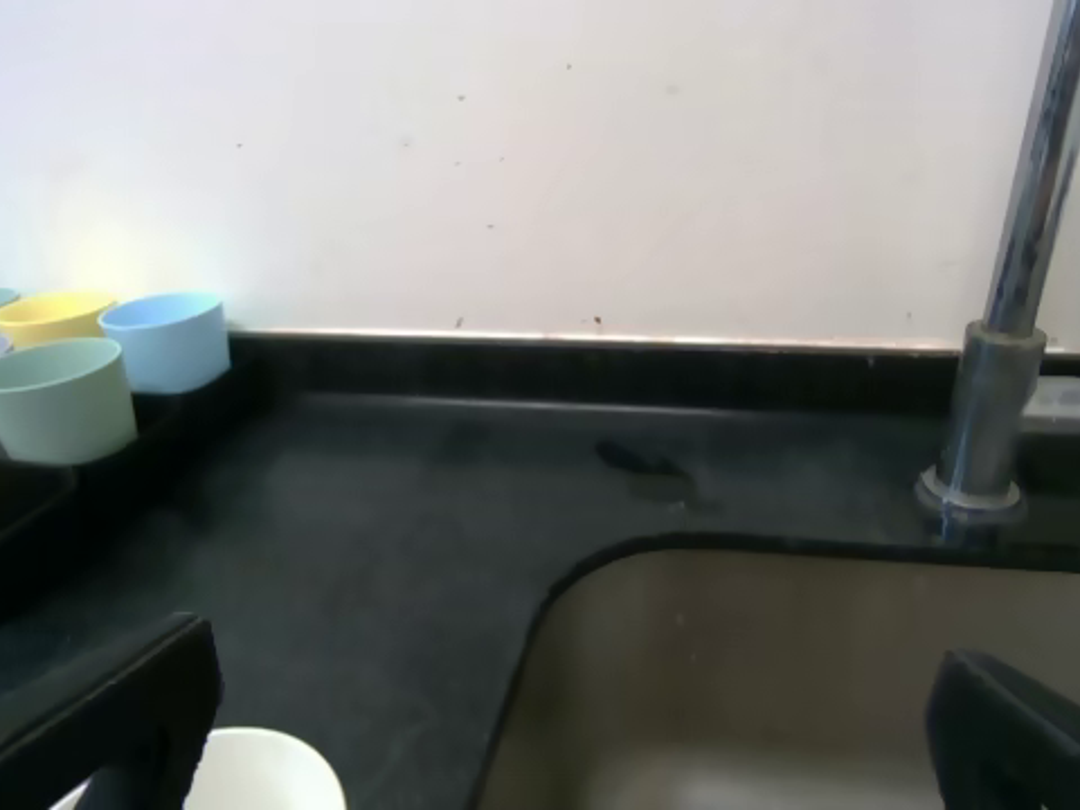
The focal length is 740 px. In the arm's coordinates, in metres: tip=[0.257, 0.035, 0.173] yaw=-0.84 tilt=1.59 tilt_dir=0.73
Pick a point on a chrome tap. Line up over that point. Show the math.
Chrome tap: at (1027, 268)
Spot straight below the gripper: below the picture
Error right in the picture: about 0.209 m
Error up in the picture: about 0.276 m
Picture right, in the arm's axes = (cos(yaw), sin(yaw)) = (cos(-0.84), sin(-0.84)) = (0.667, -0.745)
Picture up, in the arm's axes = (-sin(yaw), cos(yaw)) = (0.745, 0.667)
Move = error right * picture right + error up * picture up = 0.209 * (0.667, -0.745) + 0.276 * (0.745, 0.667) = (0.345, 0.028) m
New position = tip + move = (0.257, 0.035) + (0.345, 0.028) = (0.602, 0.063) m
Distance to move = sqrt(0.345^2 + 0.028^2) = 0.346 m
Lined up before moving (within 0.02 m)? 0.346 >= 0.02, so no
